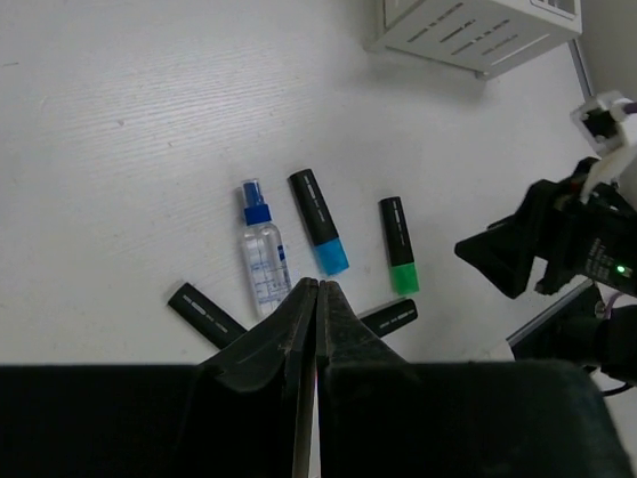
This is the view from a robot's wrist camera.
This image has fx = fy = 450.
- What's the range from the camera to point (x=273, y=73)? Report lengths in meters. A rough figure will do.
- about 0.43 meters
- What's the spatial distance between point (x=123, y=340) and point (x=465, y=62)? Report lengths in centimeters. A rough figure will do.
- about 46 centimeters
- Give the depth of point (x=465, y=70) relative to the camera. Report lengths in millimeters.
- about 548 millimeters
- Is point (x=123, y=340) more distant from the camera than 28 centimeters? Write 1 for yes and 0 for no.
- 1
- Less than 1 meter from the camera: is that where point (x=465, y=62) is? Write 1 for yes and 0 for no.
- 1
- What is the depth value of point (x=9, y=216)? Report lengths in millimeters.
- about 332 millimeters
